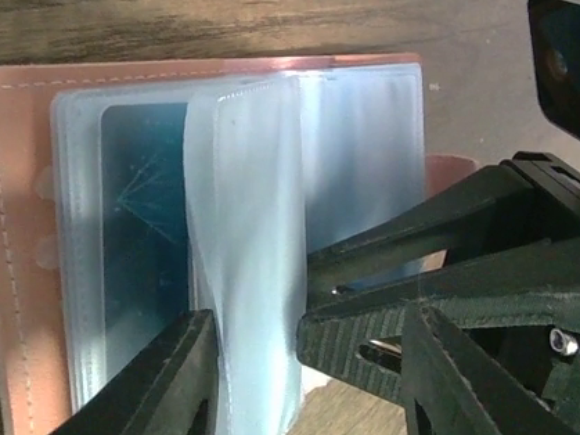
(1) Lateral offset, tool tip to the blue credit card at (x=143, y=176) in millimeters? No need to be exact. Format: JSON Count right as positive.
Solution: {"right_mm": -36}
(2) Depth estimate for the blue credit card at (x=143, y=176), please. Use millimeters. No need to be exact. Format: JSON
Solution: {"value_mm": 118}
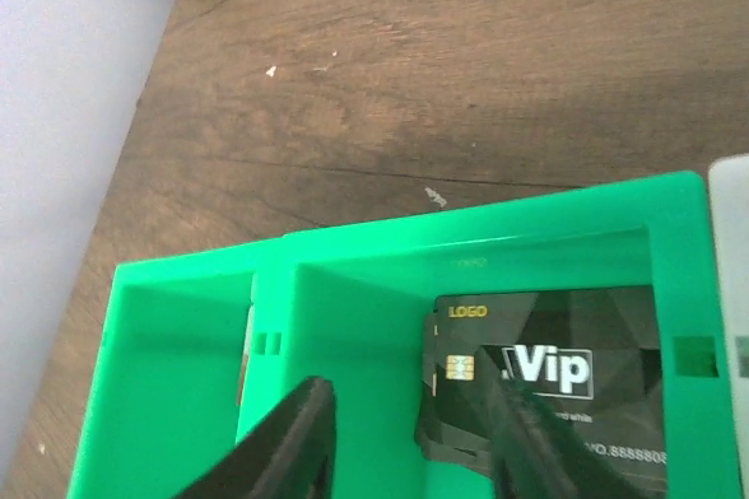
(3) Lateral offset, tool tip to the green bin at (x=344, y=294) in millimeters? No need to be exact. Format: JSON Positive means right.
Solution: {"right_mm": -23}
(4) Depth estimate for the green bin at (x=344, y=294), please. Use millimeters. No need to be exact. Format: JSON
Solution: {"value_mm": 168}
